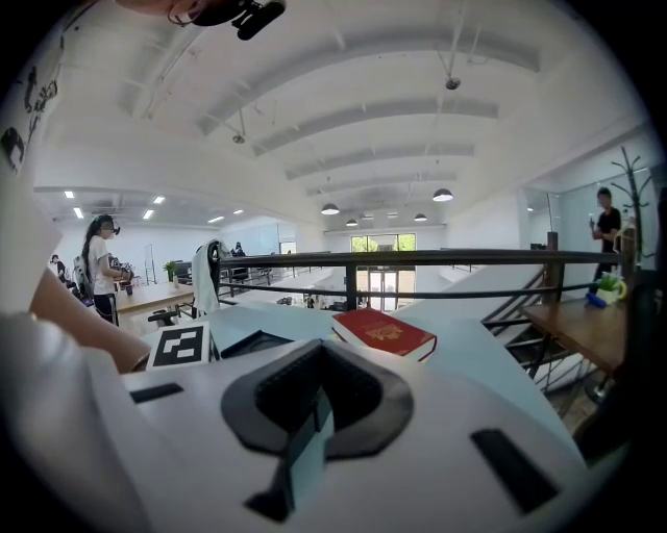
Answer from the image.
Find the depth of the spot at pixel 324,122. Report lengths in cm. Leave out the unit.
273.6
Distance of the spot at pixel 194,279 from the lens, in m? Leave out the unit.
0.954
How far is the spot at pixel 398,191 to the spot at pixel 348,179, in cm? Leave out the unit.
201.1
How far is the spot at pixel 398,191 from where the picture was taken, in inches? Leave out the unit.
213.0
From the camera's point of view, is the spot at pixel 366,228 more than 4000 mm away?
Yep
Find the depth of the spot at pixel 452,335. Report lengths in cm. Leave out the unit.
43.2
